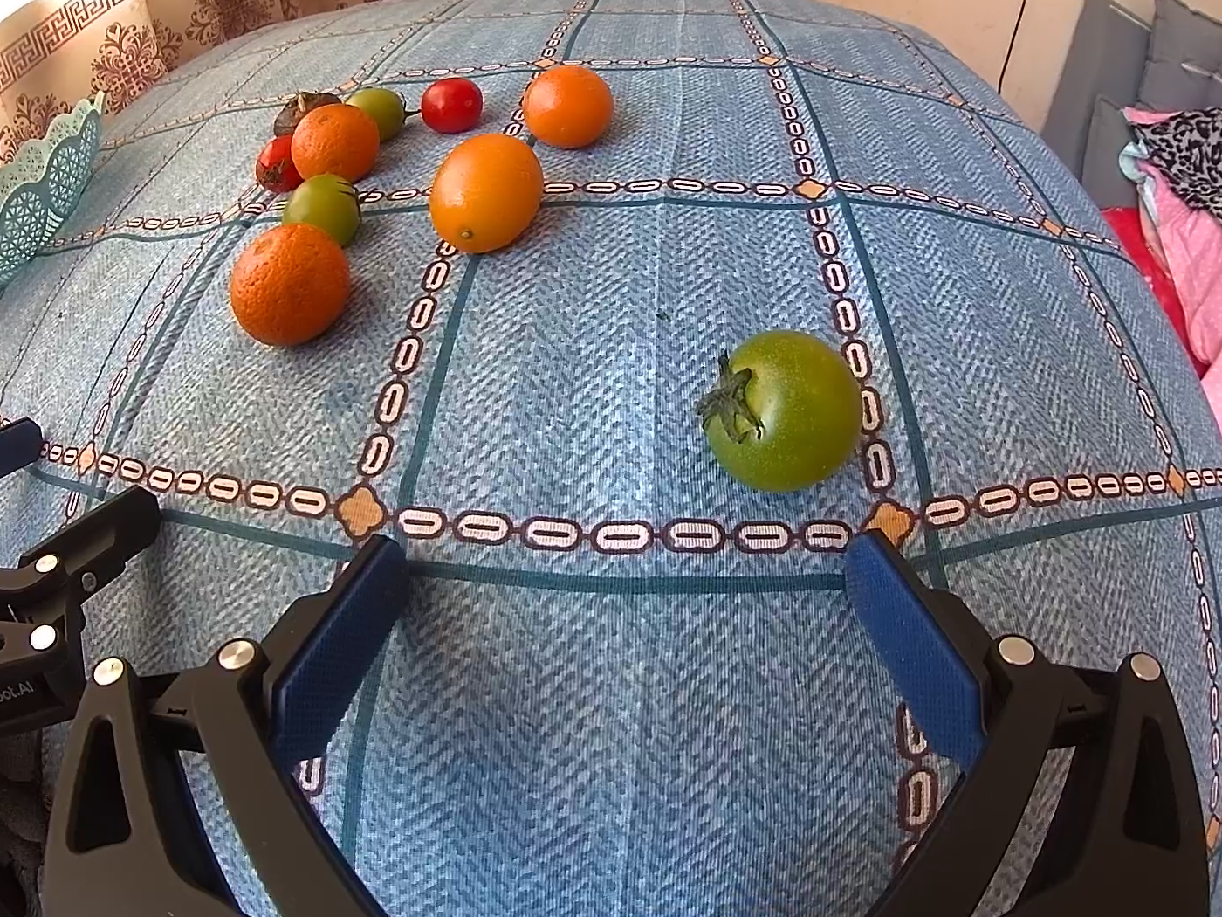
Compared to 0.014 meters, is the green tomato near 784,414 wider? yes
Distance from camera: which is greater, the smooth orange fruit near 488,186 or the green tomato near 784,414? smooth orange fruit
What is the depth value of the green fruit near 327,202? Answer in meters. Number only. 0.158
